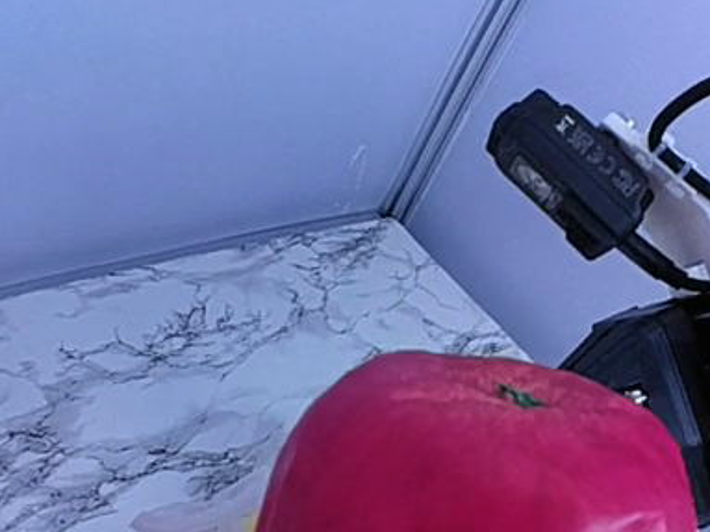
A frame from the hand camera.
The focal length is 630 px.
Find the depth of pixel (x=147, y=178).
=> About 56.4 centimeters from the camera.
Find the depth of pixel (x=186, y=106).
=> About 53.6 centimeters from the camera.
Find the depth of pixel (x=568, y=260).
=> About 68.7 centimeters from the camera.
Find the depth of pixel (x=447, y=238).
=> About 80.9 centimeters from the camera.
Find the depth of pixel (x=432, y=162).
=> About 79.6 centimeters from the camera.
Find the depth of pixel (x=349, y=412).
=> About 7.8 centimeters from the camera.
